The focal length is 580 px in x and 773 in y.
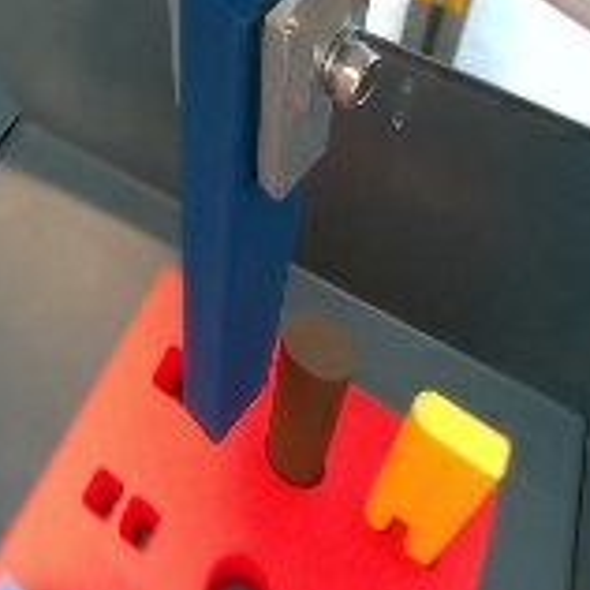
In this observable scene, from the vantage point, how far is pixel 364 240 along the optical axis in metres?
0.438

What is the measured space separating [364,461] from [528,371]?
155mm

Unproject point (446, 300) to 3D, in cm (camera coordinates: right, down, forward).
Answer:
(10.8, 0.2, 43.8)

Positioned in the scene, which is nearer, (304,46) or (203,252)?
(304,46)

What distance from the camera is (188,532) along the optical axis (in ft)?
1.073

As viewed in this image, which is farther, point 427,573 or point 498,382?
point 498,382

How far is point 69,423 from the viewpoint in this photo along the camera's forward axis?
15.49 inches

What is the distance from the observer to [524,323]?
425mm

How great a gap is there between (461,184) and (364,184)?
6.4cm

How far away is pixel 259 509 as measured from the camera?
0.338 meters

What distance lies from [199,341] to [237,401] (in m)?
0.036

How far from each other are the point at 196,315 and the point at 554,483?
0.321m

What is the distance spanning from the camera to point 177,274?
39.5 centimetres

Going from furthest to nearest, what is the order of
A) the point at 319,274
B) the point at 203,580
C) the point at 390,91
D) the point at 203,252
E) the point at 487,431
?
the point at 319,274 → the point at 390,91 → the point at 203,580 → the point at 487,431 → the point at 203,252

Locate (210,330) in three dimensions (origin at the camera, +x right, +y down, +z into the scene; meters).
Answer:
(-0.028, 0.009, 0.189)

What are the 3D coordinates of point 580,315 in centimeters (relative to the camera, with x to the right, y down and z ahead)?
(18.6, 0.9, 40.8)

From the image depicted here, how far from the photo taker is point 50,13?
17.16 inches

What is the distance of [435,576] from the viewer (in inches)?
13.25

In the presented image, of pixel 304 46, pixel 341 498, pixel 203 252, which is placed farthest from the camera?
pixel 341 498

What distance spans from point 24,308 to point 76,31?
169 millimetres

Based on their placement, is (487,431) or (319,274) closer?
(487,431)

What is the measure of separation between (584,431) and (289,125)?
1.264ft

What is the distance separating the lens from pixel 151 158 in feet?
1.537
